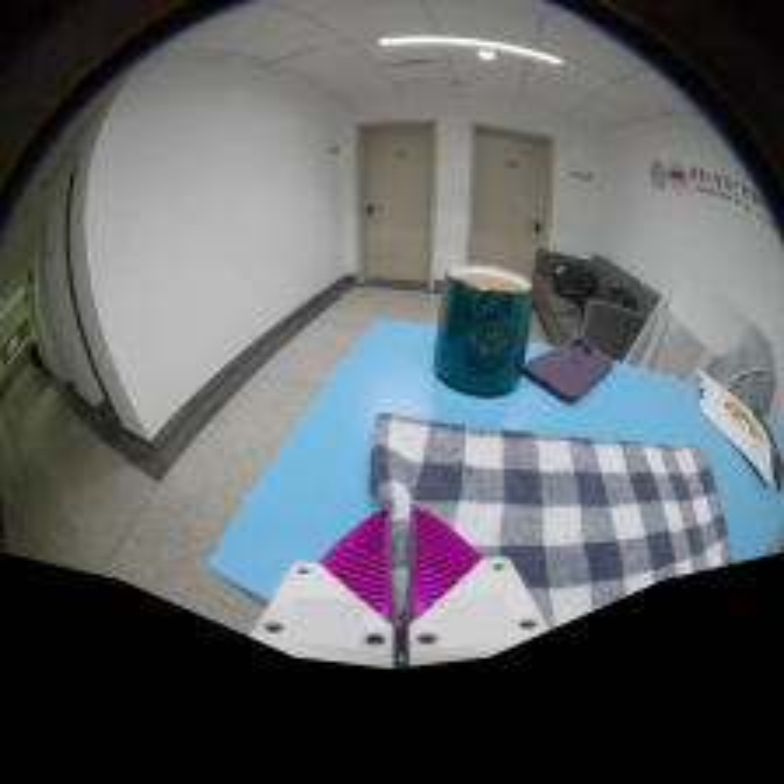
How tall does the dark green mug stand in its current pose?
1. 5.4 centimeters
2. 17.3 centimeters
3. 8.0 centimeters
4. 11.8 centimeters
4
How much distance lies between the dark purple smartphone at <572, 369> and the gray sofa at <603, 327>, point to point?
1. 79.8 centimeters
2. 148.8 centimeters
2
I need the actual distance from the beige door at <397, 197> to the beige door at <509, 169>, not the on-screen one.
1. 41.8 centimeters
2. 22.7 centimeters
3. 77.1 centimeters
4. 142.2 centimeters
4
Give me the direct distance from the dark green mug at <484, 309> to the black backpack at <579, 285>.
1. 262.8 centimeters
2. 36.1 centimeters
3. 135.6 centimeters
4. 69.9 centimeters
1
